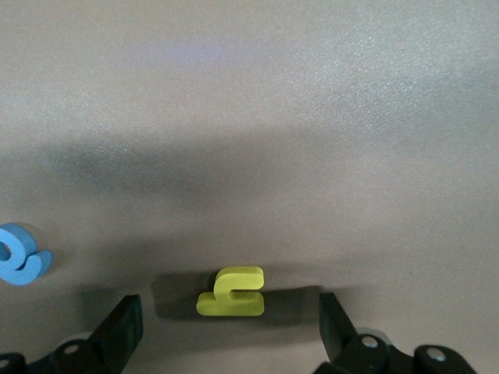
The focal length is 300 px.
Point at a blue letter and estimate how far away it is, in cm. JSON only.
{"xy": [20, 255], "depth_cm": 14.7}
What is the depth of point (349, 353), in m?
0.098
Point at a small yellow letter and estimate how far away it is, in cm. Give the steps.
Location: (231, 292)
Edge pixels: (230, 266), (230, 316)
Apparent size = 316 - 266 = 50 px
Real size ≈ 2.4 cm
Depth = focal length * real size / apparent size = 300 * 2.4 / 50 = 14.4 cm
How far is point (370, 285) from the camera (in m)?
0.149
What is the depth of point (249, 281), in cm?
14.4
